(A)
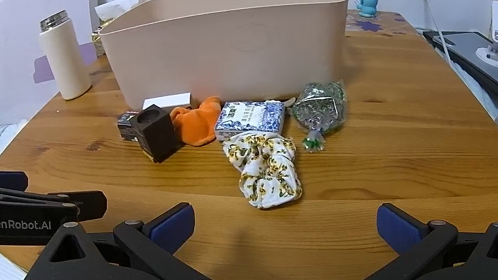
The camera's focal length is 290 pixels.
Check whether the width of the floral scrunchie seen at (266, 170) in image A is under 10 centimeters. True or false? true
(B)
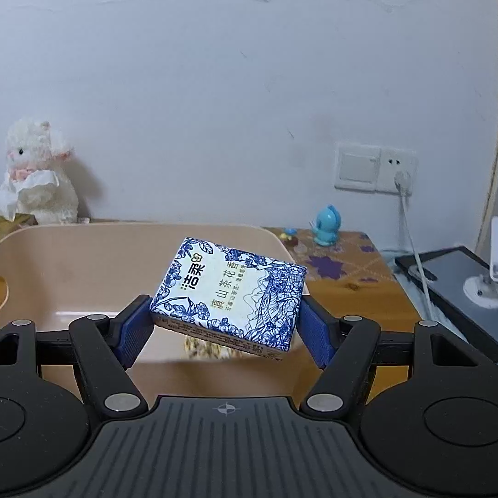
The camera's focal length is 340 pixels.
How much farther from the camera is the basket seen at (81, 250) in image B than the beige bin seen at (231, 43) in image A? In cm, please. 9.7 centimeters
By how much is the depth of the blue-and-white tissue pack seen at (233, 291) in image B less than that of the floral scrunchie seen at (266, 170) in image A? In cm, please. 9.8 centimeters
